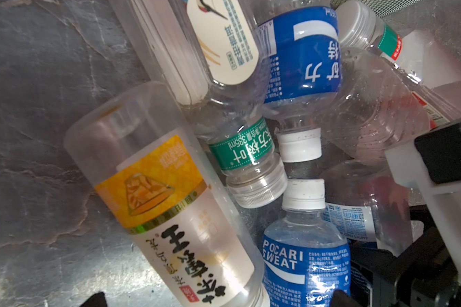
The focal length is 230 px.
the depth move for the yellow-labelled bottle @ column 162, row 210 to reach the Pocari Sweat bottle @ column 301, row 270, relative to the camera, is farther
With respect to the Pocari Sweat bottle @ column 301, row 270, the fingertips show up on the left side of the frame.
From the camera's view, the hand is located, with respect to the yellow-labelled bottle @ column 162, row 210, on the right.
